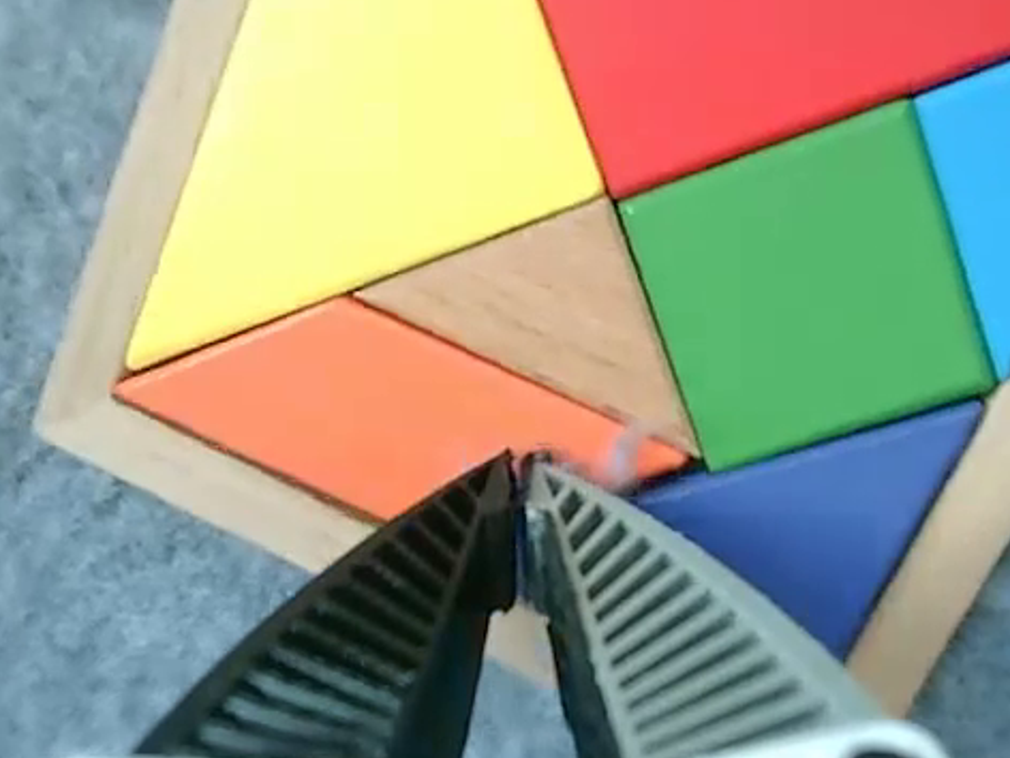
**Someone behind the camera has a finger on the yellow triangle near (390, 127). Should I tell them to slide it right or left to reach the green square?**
right

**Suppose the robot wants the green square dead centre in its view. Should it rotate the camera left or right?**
right

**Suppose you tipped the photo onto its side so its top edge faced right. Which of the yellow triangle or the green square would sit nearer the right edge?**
the yellow triangle

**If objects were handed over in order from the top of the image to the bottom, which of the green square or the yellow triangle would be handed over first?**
the yellow triangle

